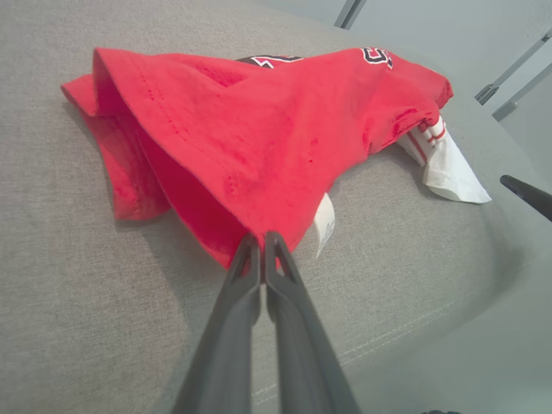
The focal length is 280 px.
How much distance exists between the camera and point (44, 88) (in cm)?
17.5

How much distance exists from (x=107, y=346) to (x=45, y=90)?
0.16 meters

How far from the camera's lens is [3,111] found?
0.16 meters

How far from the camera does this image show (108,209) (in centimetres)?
15.6

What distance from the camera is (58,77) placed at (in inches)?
7.23

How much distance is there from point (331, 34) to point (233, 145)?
0.40m

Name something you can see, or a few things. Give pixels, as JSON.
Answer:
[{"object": "cloth", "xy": [244, 190]}]

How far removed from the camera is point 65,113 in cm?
17.2

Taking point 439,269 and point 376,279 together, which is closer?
point 376,279

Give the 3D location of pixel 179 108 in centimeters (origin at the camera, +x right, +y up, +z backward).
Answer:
(-4.7, 4.8, -13.9)

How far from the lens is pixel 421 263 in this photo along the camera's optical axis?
25.1cm

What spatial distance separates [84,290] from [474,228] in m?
0.36

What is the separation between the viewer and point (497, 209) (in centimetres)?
35.4

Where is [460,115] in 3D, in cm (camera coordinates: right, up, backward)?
(30.6, 15.2, -47.7)

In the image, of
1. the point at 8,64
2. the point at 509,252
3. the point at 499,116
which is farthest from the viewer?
the point at 499,116

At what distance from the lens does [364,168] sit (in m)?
0.27

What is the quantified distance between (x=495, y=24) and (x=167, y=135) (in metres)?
1.31

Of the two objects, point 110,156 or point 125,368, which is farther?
point 110,156
